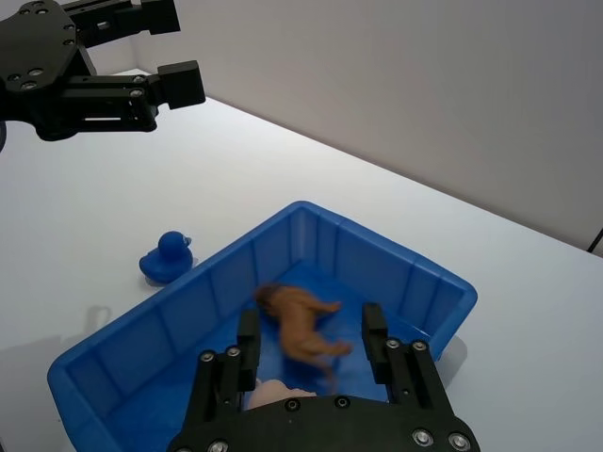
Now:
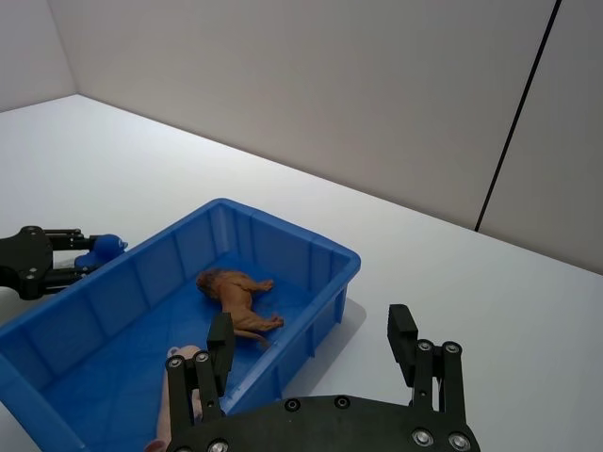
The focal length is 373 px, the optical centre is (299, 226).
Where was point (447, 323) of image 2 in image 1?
[567, 371]
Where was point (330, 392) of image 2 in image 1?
hidden
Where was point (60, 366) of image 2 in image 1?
[129, 386]
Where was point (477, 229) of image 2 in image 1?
[591, 250]
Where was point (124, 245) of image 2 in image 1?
[188, 241]
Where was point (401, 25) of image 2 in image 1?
[533, 0]
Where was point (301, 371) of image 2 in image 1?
hidden
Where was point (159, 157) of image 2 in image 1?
[222, 142]
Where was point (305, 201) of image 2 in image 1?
[384, 203]
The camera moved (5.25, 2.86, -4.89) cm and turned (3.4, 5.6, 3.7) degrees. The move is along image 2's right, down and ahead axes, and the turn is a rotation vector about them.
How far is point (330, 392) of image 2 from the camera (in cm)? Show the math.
Same point in image 1: hidden, so can't triangulate
Depth ≈ 30.5 cm
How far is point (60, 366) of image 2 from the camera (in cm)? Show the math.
Same point in image 1: (129, 386)
Lens distortion: small
With the camera's turn undone = (129, 386) rotated by (-3.4, -5.6, -3.7) degrees = (89, 435)
Disparity in y = 435 − 366 = 69 px
Pixels from centre = 435 − 226 = 209 px
Depth = (focal length × move down − pixels from centre × move ahead) ÷ disparity = (373 × 2.86 − 209 × (-4.89)) ÷ 69 = (1066.78 − (-1022.01)) ÷ 69 = 2088.79 ÷ 69 = 30.3 cm
